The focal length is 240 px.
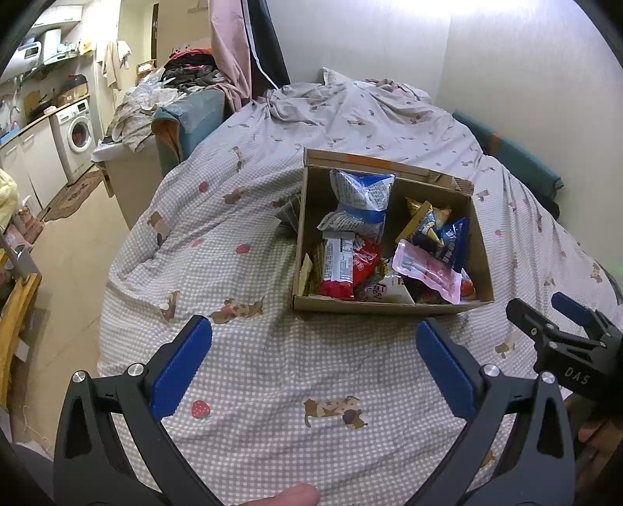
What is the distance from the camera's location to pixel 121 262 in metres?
0.32

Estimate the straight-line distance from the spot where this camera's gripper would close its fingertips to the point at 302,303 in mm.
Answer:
143

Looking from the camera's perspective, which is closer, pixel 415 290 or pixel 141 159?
pixel 415 290

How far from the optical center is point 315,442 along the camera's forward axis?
0.19 meters

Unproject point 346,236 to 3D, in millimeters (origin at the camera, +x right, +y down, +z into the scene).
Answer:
(43, -17, 308)

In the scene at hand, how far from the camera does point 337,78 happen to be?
1.24 metres

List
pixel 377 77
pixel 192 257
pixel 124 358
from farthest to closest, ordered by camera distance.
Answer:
1. pixel 377 77
2. pixel 192 257
3. pixel 124 358

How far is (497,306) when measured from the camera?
0.34 meters

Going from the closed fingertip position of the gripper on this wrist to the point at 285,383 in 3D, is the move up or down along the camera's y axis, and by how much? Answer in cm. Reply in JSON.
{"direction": "down", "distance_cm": 11.3}

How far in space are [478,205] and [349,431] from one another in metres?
0.63

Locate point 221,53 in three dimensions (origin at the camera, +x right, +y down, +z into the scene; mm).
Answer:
(-363, -785, 664)

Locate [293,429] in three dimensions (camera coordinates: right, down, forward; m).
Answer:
(-0.021, 0.190, 0.201)

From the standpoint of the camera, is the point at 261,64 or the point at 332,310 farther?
the point at 261,64

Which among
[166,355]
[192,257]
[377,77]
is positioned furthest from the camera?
[377,77]

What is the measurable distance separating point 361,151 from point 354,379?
0.68m

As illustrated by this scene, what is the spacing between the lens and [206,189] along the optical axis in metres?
0.44

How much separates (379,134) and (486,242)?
2.028 ft

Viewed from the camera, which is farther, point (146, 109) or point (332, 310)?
point (146, 109)

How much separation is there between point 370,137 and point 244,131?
49.2 centimetres

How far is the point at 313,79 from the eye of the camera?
1300 mm

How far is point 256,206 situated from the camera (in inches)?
18.11

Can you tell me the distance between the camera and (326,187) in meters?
0.35

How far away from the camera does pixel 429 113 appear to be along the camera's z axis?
1042 millimetres

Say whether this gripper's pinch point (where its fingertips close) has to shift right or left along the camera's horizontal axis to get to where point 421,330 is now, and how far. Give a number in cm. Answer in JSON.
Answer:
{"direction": "right", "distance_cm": 5.2}

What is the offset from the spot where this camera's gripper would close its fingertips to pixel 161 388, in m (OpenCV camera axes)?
(-0.051, 0.012, -0.072)

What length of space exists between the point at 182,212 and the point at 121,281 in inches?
6.93

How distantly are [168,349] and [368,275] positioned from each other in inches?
10.89
